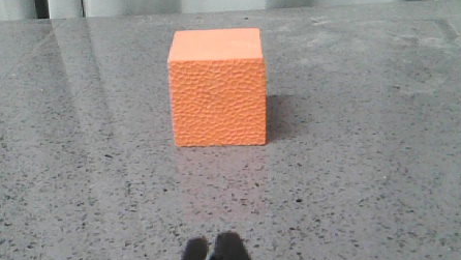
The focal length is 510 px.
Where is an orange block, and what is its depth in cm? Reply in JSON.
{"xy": [216, 64], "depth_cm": 30.5}
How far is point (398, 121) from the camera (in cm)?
35.0
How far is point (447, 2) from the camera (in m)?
0.621
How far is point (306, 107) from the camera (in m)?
0.379
